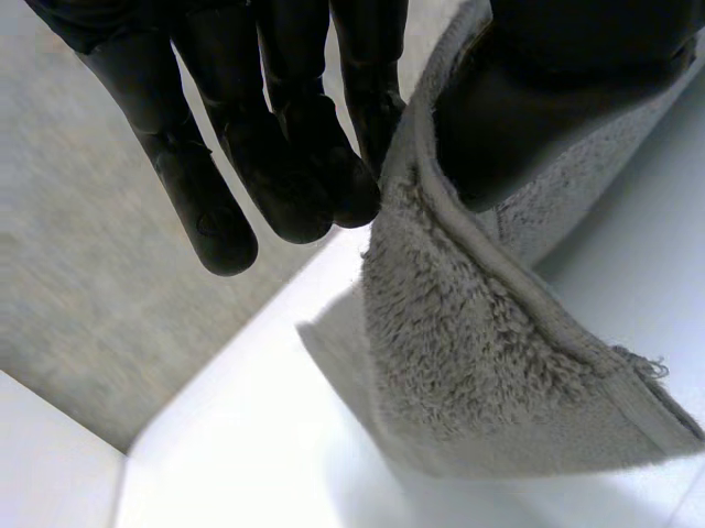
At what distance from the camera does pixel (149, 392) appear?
23.0 inches
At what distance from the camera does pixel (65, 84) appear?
20.2 inches
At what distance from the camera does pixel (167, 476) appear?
17.1 inches
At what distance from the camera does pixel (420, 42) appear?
27.2 inches
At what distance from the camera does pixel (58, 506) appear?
16.2 inches
